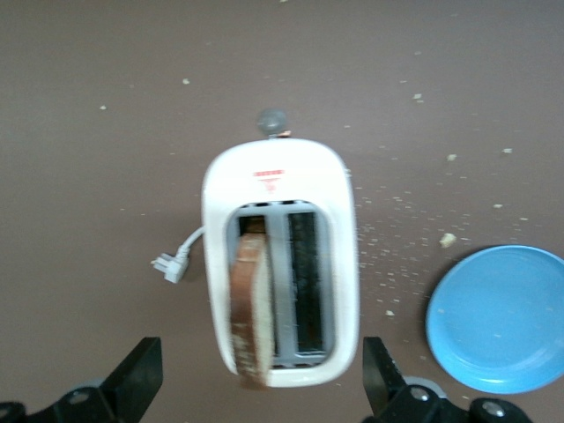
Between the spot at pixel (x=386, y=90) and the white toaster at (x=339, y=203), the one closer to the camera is the white toaster at (x=339, y=203).
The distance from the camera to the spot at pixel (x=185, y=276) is 46 centimeters.
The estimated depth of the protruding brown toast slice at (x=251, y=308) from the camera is 22 centimeters.
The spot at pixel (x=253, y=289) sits 23 centimeters from the camera.
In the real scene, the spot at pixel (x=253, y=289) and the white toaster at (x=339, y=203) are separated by 10 centimeters, point to point.
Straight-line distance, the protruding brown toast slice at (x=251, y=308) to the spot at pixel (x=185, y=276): 27 centimeters.
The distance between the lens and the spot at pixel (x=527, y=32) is 40 centimeters.
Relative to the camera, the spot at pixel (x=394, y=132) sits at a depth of 42 centimeters.
